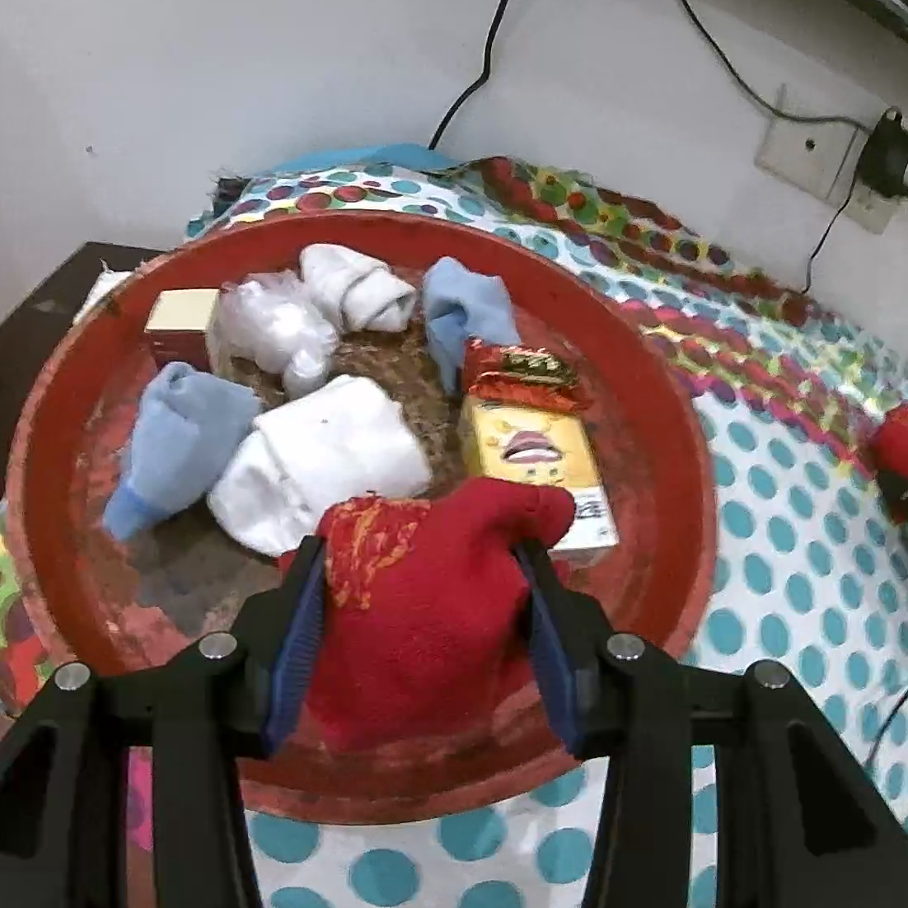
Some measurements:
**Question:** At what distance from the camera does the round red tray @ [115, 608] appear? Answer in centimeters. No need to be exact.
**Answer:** 17 cm.

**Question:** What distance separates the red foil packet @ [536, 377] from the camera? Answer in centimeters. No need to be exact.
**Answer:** 22 cm.

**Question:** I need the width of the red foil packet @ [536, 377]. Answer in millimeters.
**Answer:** 26 mm.

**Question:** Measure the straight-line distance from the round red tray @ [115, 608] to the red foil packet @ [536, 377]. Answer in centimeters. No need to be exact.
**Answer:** 21 cm.

